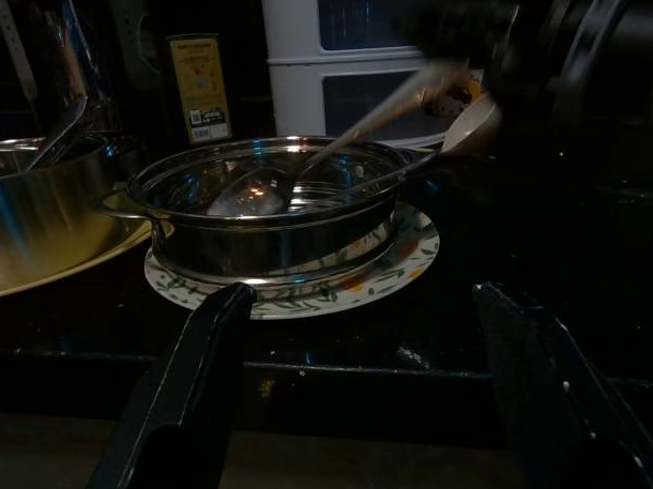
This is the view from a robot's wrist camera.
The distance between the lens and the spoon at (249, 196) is 304 millimetres.
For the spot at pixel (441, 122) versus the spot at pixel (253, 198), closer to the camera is the spot at pixel (253, 198).
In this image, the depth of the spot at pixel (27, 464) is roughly 290 millimetres.
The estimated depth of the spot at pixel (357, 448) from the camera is 242 millimetres.
